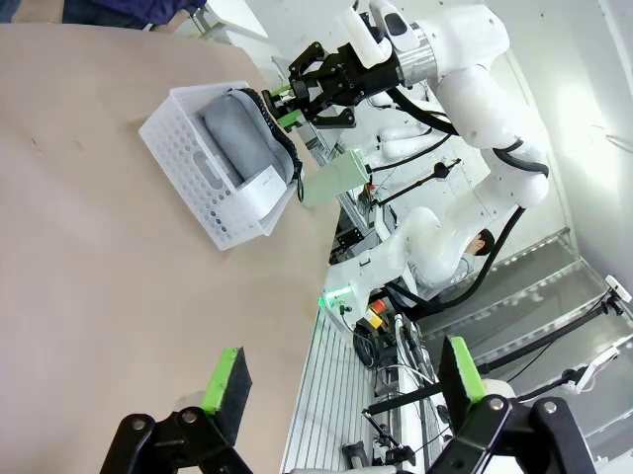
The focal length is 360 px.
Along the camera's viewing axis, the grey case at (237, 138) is 0.57 m out.
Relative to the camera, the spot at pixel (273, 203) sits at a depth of 0.49 m.
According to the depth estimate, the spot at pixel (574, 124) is 2.48 m from the camera.
